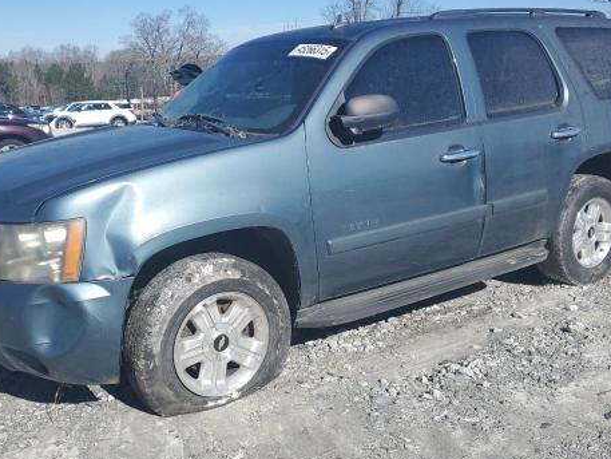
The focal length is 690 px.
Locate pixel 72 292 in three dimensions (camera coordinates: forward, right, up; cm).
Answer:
(298, -101, -27)

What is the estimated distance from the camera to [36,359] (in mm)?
3068

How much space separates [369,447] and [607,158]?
3.33m

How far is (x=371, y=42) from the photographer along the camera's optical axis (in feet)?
12.8

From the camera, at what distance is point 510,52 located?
14.9 feet

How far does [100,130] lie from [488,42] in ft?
8.23

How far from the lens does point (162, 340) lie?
10.4 ft

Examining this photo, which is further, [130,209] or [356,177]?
[356,177]

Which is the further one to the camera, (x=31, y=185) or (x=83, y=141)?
(x=83, y=141)

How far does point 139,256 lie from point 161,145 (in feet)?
2.31

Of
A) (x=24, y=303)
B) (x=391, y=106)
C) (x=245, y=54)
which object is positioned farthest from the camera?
(x=245, y=54)

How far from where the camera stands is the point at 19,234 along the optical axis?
303 centimetres

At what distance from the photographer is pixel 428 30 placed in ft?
13.7

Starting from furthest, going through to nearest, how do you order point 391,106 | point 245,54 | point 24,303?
point 245,54 → point 391,106 → point 24,303

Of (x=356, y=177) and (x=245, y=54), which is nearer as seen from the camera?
(x=356, y=177)

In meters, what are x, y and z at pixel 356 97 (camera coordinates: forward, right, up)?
(3.72, 0.27, 0.71)

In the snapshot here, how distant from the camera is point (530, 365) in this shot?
3.85 meters

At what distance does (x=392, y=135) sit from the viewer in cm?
382

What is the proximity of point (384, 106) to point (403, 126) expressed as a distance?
1.18ft

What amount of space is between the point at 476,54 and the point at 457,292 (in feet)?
5.78

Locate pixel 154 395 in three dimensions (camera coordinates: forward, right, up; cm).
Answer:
(321, -71, -78)

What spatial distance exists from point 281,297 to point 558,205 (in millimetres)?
2274

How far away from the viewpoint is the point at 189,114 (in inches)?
164
